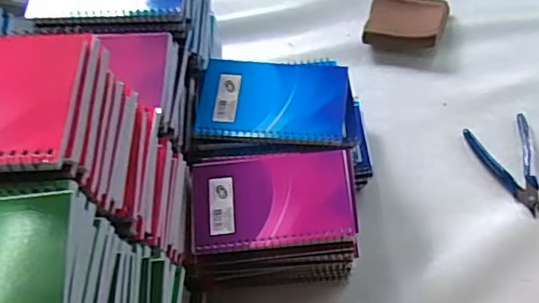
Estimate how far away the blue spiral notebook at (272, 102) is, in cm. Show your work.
Opposite edges: (198, 97), (350, 105)
Actual span ~ 13.6 cm
Span in pixels = sqrt((350 - 198)**2 + (105 - 97)**2) = 152 px
Focal length ~ 530 px
Depth = focal length * actual span / span in pixels = 530 * 13.6 / 152 = 47.4 cm
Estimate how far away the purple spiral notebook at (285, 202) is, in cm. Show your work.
Opposite edges: (190, 209), (355, 195)
Actual span ~ 13.7 cm
Span in pixels = sqrt((355 - 190)**2 + (209 - 195)**2) = 166 px
Depth = focal length * actual span / span in pixels = 530 * 13.7 / 166 = 43.7 cm
